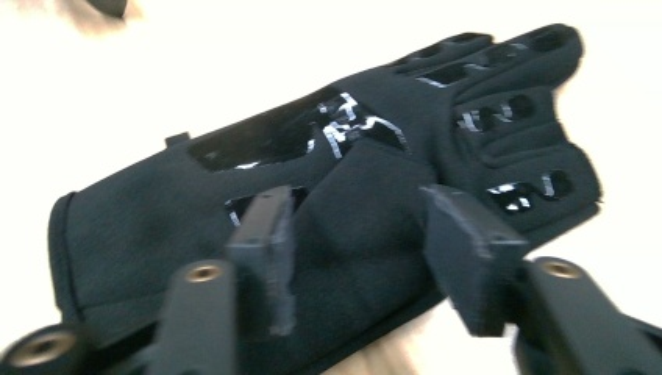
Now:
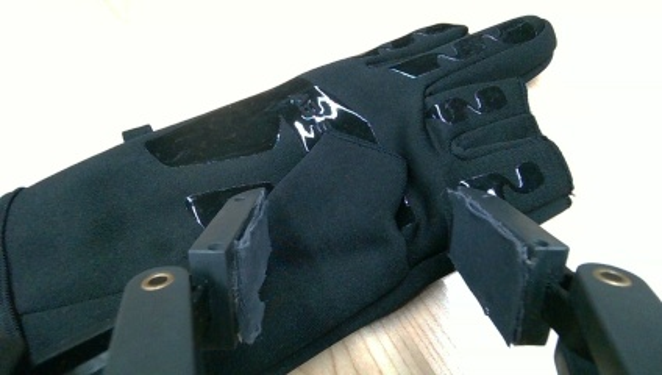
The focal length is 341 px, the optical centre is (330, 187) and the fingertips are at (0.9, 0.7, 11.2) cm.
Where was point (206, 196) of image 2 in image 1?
[244, 200]
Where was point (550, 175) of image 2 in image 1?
[578, 183]
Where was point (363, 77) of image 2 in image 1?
[392, 86]
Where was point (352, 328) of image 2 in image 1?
[386, 329]
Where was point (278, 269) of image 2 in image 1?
[314, 271]
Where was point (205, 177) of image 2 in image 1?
[243, 182]
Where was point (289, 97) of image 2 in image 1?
[321, 105]
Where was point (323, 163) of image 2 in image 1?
[355, 170]
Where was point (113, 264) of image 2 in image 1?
[161, 263]
